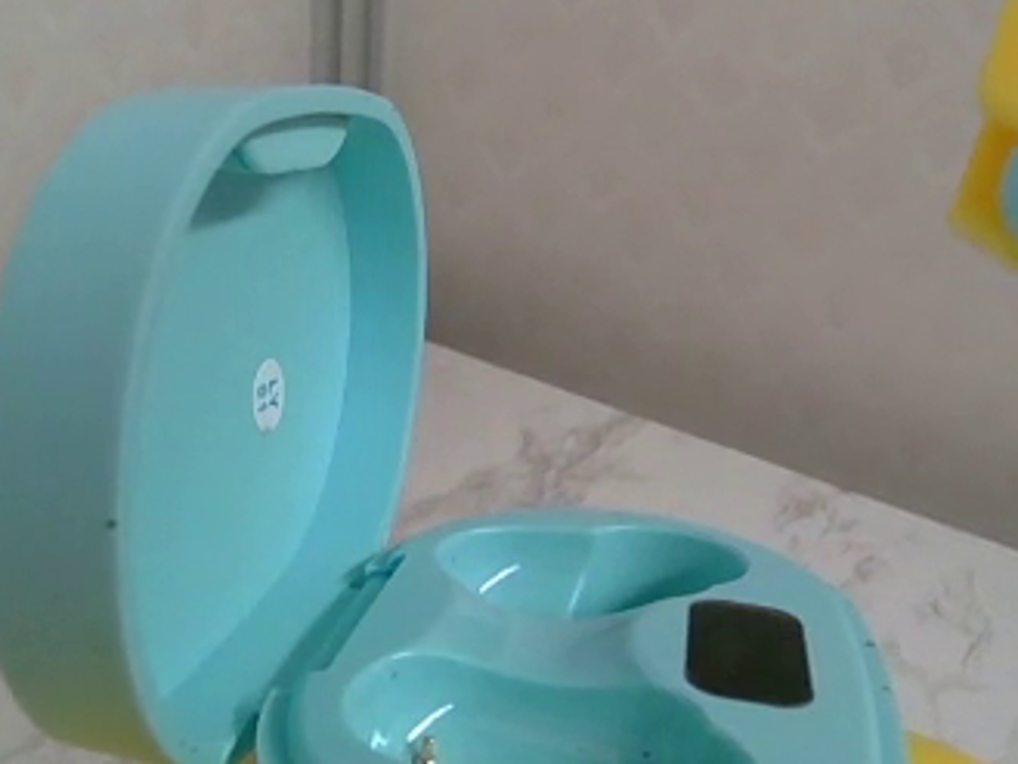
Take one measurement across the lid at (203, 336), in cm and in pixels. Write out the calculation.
Real size ~ 3.9 cm
Endpoints: (146, 757), (237, 89)
Size in pixels = sqrt((237 - 146)**2 + (757 - 89)**2) = 674 px
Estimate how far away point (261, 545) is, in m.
0.090
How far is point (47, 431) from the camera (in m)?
0.058
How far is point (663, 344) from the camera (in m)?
0.802
